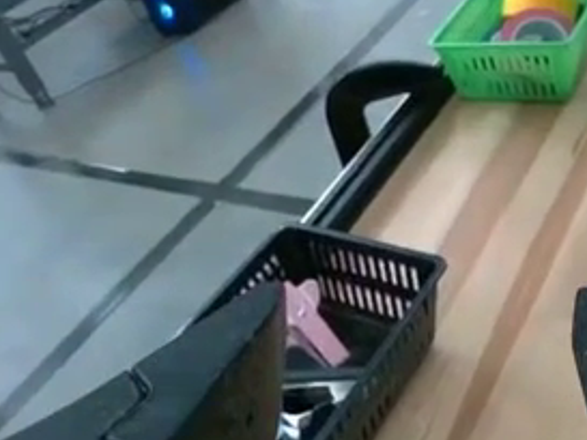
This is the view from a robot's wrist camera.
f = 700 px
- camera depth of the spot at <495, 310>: 0.38 m
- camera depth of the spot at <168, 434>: 0.07 m
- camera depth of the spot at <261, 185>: 2.20 m
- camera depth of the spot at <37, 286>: 2.20 m
